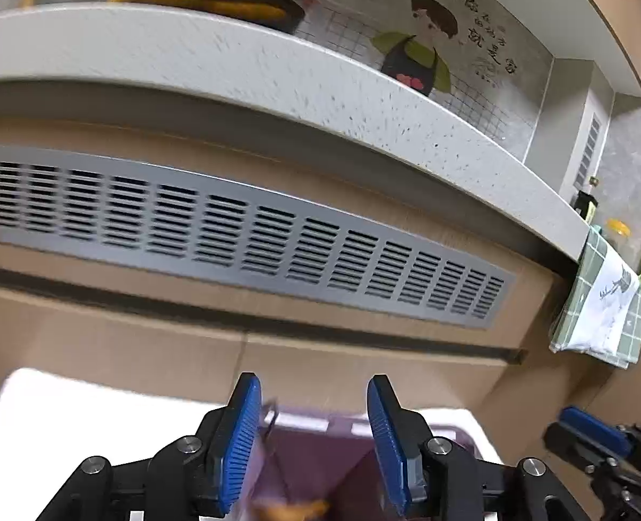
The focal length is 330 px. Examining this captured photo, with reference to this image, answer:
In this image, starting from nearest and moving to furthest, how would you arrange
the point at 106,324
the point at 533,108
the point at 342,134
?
the point at 342,134 < the point at 106,324 < the point at 533,108

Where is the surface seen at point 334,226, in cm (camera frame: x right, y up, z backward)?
(1.1, 2.7, -26.3)

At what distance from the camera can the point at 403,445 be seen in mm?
75

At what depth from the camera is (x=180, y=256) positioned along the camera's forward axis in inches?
9.31

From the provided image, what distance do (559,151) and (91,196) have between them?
119.8cm

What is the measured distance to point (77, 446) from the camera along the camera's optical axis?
0.613 ft

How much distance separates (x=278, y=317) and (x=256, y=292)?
3.3 cm

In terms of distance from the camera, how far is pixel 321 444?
196 mm

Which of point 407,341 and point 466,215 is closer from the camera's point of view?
point 466,215

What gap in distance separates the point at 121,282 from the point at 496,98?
1.101 meters

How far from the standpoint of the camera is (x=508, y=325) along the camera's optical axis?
1.274 ft

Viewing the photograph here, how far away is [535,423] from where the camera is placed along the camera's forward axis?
0.598 metres

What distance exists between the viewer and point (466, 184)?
0.254 m

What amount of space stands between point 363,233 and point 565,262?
1.104 feet

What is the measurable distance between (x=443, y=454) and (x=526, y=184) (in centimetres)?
29.3

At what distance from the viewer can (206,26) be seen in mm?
157

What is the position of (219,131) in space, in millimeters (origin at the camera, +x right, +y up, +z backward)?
(-69, 91, -210)

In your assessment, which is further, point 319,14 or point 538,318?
point 319,14

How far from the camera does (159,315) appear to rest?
0.259m

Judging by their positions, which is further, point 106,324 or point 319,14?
point 319,14

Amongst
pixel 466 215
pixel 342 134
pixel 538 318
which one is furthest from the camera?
pixel 538 318

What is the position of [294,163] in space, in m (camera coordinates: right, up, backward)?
(-0.019, 0.071, -0.234)

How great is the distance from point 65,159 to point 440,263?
33.8 centimetres
